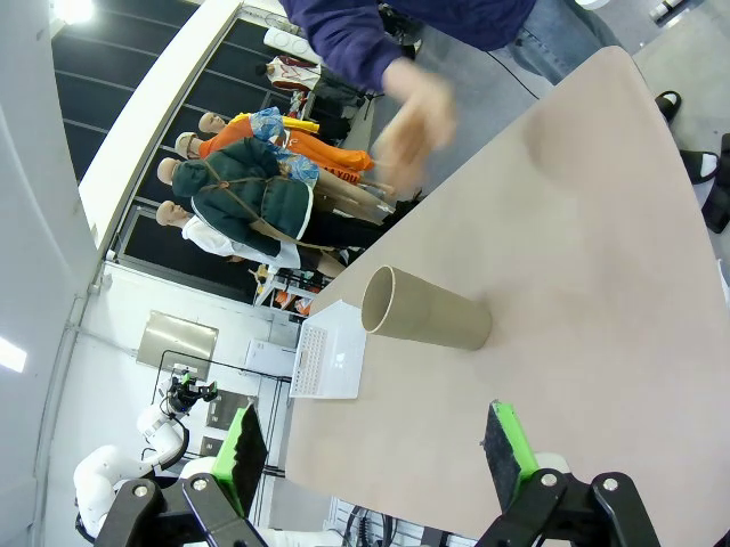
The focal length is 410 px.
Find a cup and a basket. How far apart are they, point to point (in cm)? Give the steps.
Cup: at (424, 311), depth ~ 48.0 cm
Basket: at (309, 357), depth ~ 104.5 cm
Difference across the image ~ 26.8 cm
Depth difference = 104.5 - 48.0 = 56.5 cm
Distance = sqrt(difference across the image**2 + depth difference**2) = sqrt(26.8**2 + 56.5**2) = 62.5 cm
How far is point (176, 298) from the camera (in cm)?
396.0
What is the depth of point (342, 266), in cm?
289.4
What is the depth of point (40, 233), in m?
2.216
